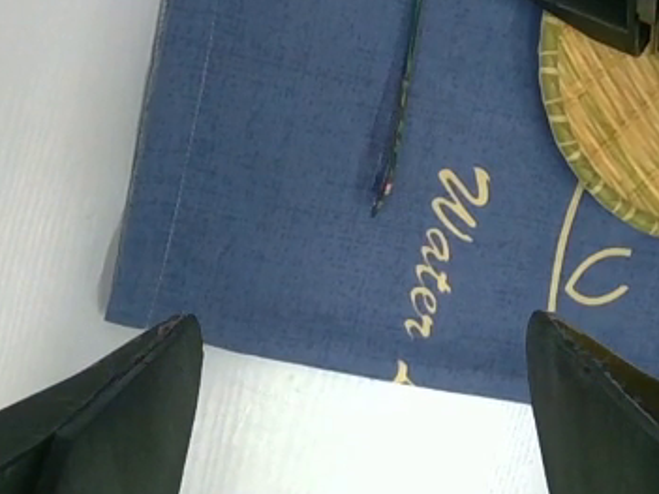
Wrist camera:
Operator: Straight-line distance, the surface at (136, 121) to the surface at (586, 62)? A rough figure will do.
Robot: 209 millimeters
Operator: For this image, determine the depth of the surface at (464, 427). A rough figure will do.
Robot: 369 millimeters
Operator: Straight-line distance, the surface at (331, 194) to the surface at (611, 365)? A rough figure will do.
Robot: 241 millimeters
